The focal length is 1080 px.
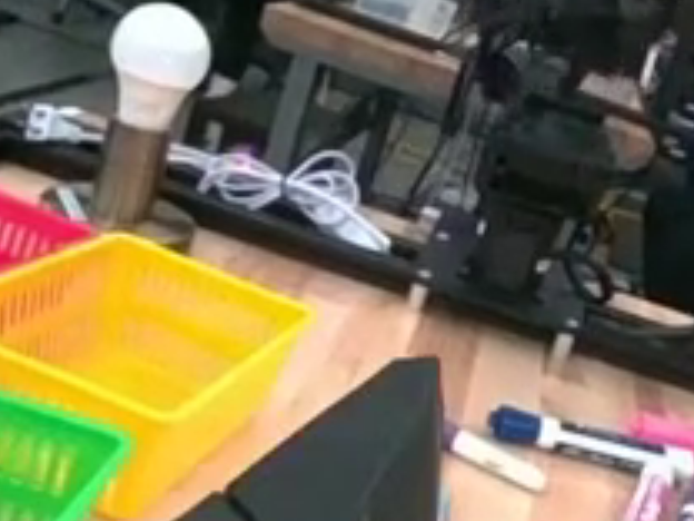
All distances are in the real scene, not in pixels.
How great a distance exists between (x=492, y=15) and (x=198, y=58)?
0.197 m

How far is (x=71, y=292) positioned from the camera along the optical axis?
0.540 metres

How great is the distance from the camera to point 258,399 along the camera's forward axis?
524 mm

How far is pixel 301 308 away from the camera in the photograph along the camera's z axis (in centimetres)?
53.7

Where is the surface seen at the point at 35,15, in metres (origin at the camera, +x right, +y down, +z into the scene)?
(-1.270, -1.028, 4.734)

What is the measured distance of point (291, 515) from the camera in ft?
0.239

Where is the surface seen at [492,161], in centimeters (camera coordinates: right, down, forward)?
(10.2, -6.8, 73.7)

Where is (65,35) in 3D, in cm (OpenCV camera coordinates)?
(-114.3, -94.2, 471.1)

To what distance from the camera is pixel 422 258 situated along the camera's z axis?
0.791 m

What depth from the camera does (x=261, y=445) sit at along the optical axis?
0.527 m

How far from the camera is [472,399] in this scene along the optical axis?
2.092ft

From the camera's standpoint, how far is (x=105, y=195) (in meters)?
0.714

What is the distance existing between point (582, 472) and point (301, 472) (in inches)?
20.77

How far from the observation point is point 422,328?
0.722m
